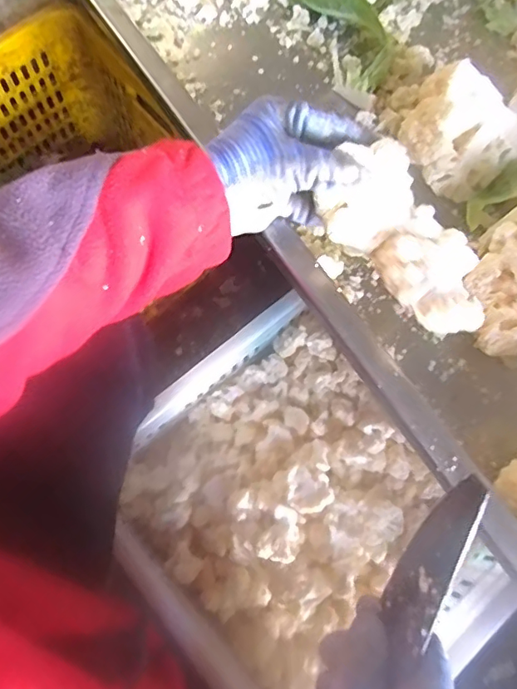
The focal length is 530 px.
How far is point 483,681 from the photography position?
73.0cm

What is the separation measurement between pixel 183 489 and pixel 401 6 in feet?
1.73

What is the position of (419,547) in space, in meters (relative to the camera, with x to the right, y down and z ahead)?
(0.079, 0.101, 0.275)

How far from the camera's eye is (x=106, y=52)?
614 mm

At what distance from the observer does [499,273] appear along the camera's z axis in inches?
15.83

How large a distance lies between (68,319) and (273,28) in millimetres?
371

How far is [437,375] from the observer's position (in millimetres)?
418

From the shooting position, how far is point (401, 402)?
359 mm

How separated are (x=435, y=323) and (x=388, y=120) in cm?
22.5

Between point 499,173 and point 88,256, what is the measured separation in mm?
373

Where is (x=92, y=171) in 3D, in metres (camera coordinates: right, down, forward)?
(-0.088, -0.091, 0.268)

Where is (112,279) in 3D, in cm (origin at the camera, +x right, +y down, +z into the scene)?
(-8.4, -3.7, 29.2)

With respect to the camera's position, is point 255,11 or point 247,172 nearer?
point 247,172

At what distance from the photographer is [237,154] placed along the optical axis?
0.30 meters

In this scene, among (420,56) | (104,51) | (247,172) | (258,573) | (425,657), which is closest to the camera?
(425,657)

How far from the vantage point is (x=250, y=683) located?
1.774 ft

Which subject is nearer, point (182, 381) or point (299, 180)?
point (299, 180)

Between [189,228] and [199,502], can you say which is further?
[199,502]

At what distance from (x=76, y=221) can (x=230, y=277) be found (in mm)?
558

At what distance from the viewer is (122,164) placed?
10.72 inches

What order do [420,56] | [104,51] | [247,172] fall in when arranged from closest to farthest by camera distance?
[247,172] → [420,56] → [104,51]

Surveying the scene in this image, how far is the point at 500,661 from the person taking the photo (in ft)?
2.42

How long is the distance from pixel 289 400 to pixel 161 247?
344mm
